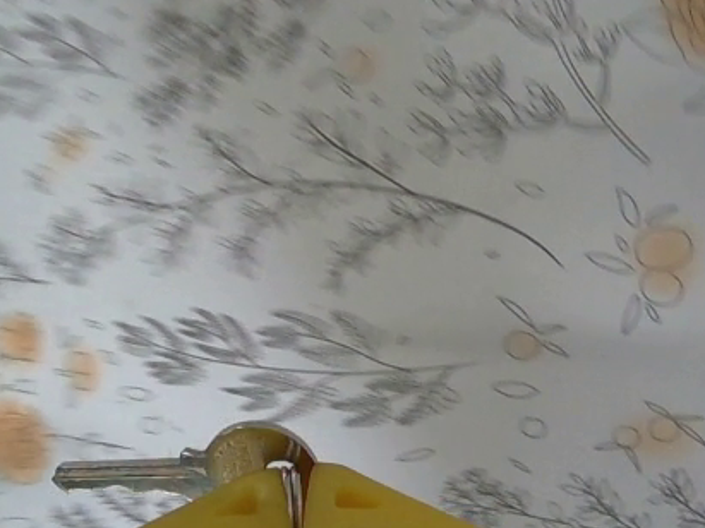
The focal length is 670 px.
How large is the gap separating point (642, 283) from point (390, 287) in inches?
2.54

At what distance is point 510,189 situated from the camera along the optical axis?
182 mm

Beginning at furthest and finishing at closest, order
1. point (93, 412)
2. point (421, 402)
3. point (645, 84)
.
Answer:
1. point (93, 412)
2. point (421, 402)
3. point (645, 84)

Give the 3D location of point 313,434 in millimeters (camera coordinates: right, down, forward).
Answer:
(-12, 51, 202)

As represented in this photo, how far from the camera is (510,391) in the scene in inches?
7.39

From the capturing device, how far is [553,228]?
18.1cm

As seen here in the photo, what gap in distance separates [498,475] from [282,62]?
132 millimetres

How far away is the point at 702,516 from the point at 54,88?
0.23 m

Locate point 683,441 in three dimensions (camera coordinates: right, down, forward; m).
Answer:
(0.084, 0.045, 0.179)

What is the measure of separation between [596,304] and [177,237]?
0.12 meters

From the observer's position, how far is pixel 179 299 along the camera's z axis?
0.678 feet

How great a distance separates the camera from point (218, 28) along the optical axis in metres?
0.20

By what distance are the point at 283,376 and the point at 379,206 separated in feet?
0.19

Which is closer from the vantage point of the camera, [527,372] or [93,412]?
[527,372]

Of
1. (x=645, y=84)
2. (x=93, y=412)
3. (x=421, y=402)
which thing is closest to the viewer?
(x=645, y=84)

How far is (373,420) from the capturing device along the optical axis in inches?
7.75

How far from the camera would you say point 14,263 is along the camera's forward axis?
219 mm

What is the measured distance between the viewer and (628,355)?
0.591 feet

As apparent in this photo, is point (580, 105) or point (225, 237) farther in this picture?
point (225, 237)

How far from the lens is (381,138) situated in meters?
0.19

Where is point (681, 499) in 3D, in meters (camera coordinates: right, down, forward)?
(0.084, 0.061, 0.181)

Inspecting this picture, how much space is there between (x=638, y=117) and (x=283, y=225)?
9.8 cm
